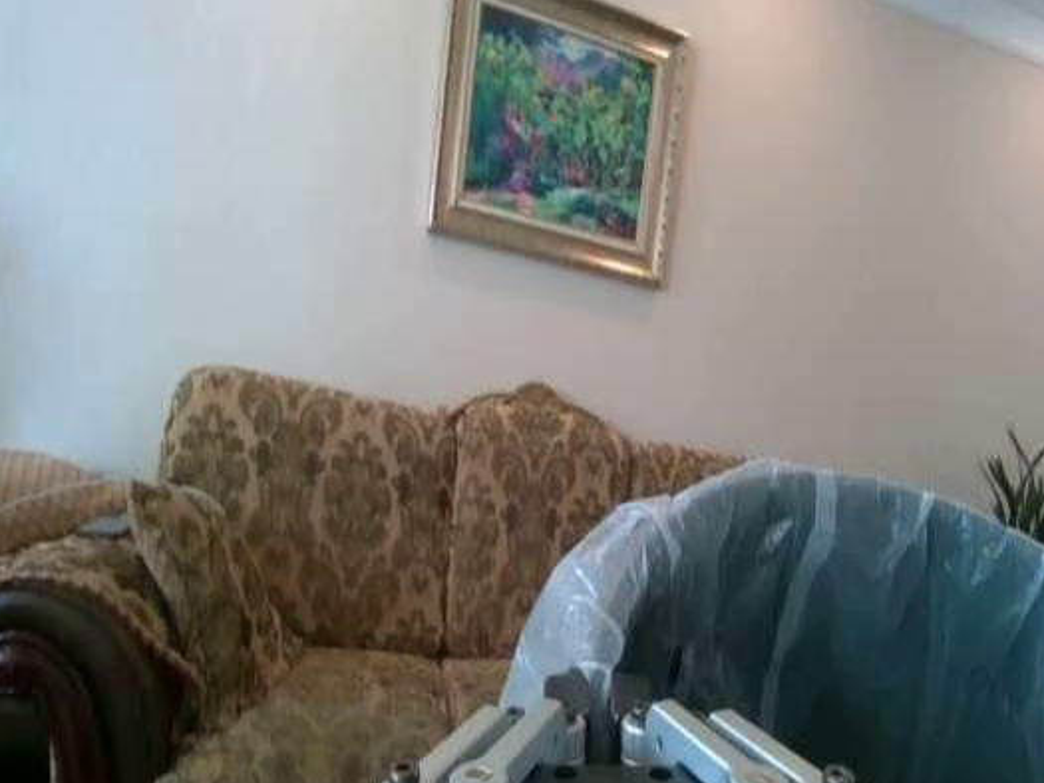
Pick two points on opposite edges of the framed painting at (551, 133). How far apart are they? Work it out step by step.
Actual size ≈ 79.5 cm
Edges: (440, 123), (677, 146)
Size in pixels = √((677 − 440)² + (146 − 123)²) = 238 px
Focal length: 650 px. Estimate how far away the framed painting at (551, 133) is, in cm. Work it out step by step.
Depth = focal length × actual size ÷ size in pixels = 650 × 79.5 ÷ 238 = 217.1 cm
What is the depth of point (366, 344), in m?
1.990
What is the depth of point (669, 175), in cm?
219.6
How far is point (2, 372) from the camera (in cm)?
172.9
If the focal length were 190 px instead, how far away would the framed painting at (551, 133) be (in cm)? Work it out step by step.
Depth = focal length × actual size ÷ size in pixels = 190 × 79.5 ÷ 238 = 63.5 cm
